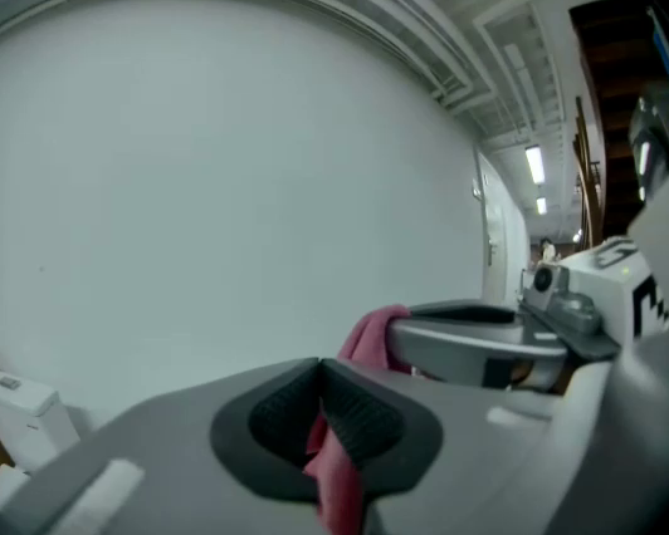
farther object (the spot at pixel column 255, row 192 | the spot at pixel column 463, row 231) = the spot at pixel column 463, row 231
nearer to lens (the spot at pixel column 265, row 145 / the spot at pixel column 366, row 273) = the spot at pixel column 265, row 145
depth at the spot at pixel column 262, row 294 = 585 millimetres
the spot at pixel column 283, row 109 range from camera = 603 millimetres
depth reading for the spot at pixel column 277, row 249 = 610 millimetres
